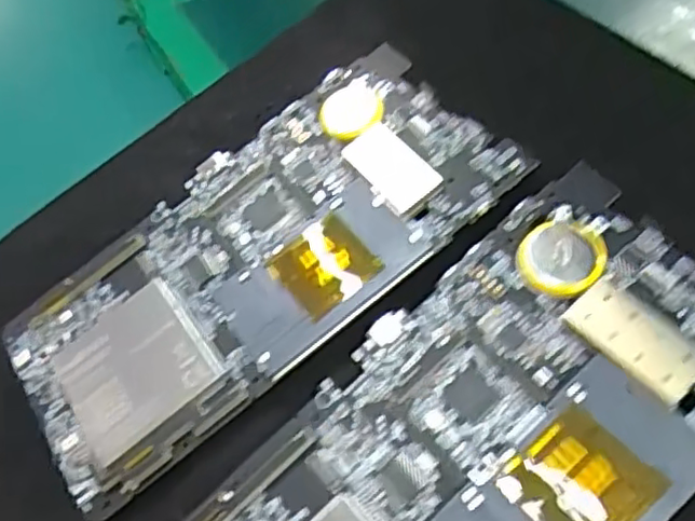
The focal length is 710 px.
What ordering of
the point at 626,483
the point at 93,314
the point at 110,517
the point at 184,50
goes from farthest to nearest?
the point at 184,50, the point at 93,314, the point at 110,517, the point at 626,483

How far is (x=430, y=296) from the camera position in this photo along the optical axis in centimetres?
19.3

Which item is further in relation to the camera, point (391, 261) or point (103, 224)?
point (103, 224)

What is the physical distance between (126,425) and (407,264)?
0.290 ft

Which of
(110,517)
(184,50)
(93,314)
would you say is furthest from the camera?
(184,50)

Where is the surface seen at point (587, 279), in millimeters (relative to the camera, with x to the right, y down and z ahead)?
(59, 4, 184)

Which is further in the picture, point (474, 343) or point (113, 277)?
point (113, 277)

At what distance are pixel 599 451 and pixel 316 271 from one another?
82mm

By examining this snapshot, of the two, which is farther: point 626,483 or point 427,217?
point 427,217

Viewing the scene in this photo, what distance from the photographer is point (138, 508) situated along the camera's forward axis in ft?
0.614

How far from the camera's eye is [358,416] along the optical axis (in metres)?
0.184

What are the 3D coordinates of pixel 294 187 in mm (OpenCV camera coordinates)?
(-17, -23, 216)

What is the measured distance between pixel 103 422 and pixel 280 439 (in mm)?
51

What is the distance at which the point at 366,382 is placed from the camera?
0.187 m

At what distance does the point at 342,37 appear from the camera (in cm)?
25.3

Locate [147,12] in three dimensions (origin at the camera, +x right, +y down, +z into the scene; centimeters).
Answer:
(-11.1, -13.8, 37.5)

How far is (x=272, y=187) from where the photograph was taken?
0.712 ft

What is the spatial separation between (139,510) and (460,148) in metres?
0.135

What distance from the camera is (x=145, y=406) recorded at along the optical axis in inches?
7.59

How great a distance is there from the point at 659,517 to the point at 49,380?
0.161 m

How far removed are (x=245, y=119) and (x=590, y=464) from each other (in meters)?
0.143

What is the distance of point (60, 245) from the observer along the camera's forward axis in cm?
23.1

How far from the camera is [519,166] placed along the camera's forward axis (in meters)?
0.203
